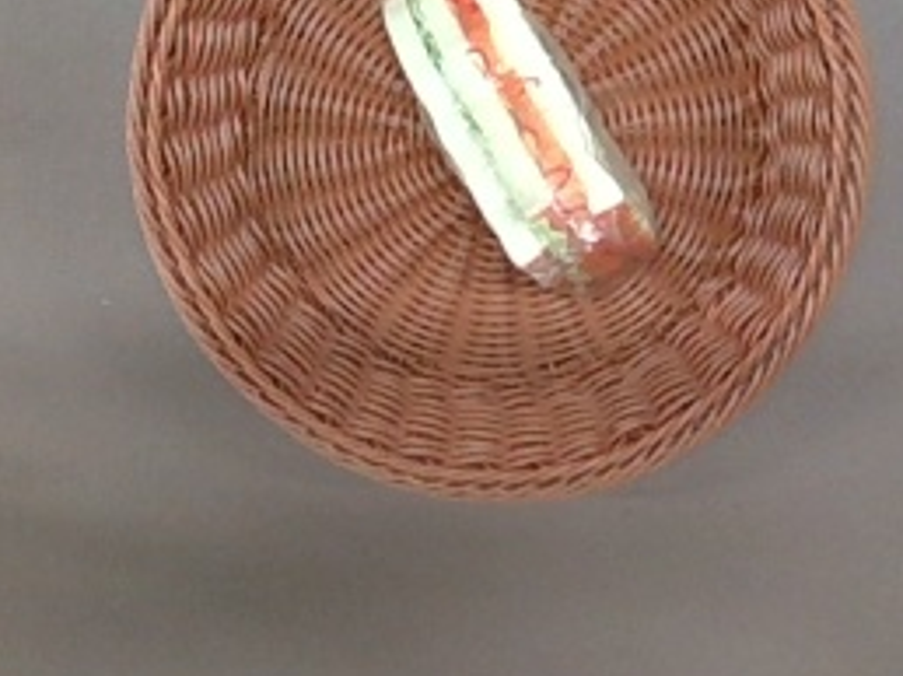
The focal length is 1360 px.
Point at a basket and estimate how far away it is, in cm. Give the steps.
Pixel: (334, 267)
Edges: (131, 120), (869, 120)
Apparent span = 869 - 131 = 738 px
Real span ≈ 29.0 cm
Depth = focal length × real span / apparent span = 1360 × 29.0 / 738 = 53.4 cm
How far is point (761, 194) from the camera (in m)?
0.575
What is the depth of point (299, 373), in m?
0.578
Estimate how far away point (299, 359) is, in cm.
58.0
